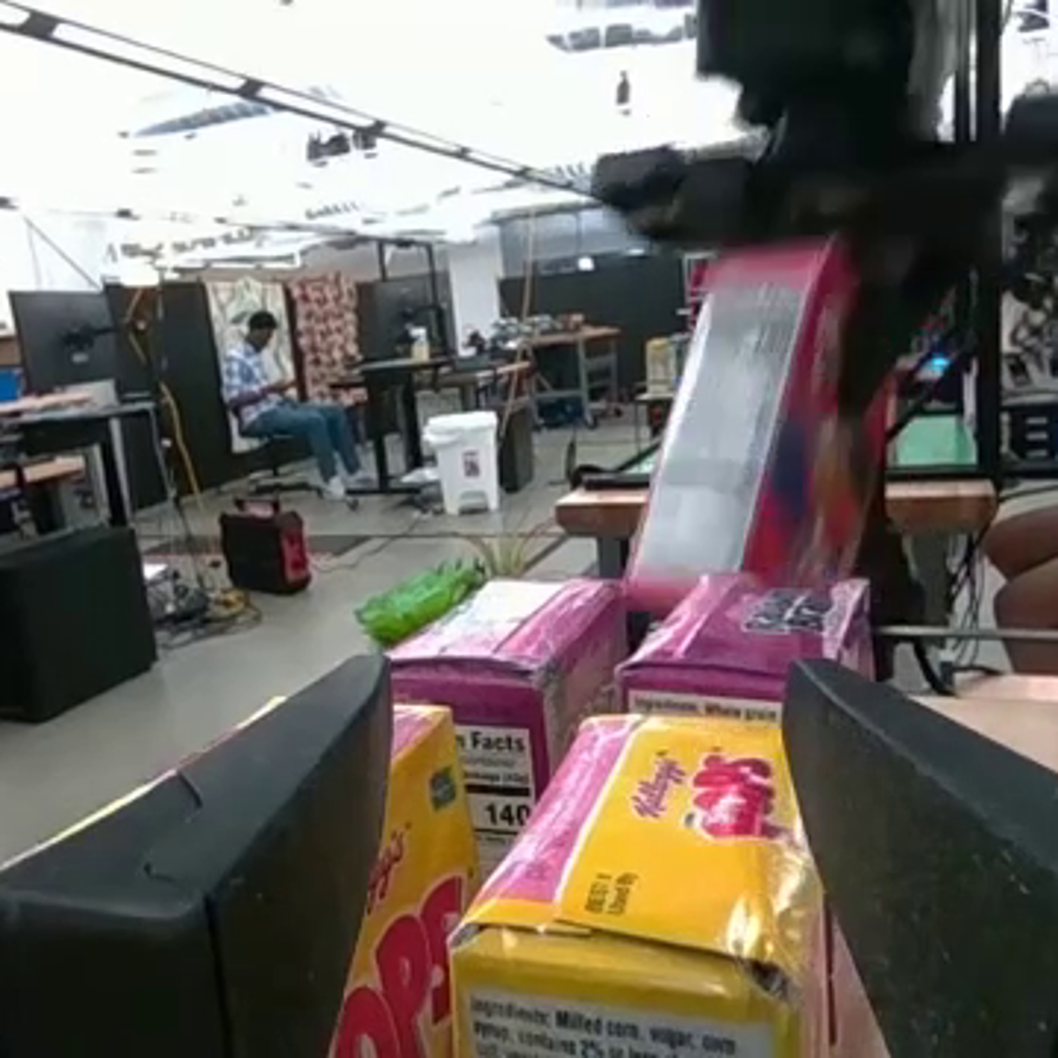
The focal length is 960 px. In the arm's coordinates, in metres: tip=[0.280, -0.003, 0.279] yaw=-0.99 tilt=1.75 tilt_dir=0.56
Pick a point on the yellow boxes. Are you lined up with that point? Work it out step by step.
Yellow boxes: at (656, 880)
Where the gripper would land if lowered straight down: (618, 926)
Offset right in the image: about 0.006 m
Offset up in the image: about 0.008 m
Image right, in the arm's axes = (cos(yaw), sin(yaw)) = (cos(-0.99), sin(-0.99)) = (0.549, -0.836)
Image up, in the arm's axes = (-sin(yaw), cos(yaw)) = (0.836, 0.549)
Move = offset right * image right + offset up * image up = 0.006 * (0.549, -0.836) + 0.008 * (0.836, 0.549) = (0.010, -0.001) m
Goal = tip + move = (0.280, -0.003) + (0.010, -0.001) = (0.290, -0.004) m
Length of the move = sqrt(0.010^2 + (-0.001)^2) = 0.010 m
Lined up (within 0.02 m)? 0.010 < 0.02, so yes
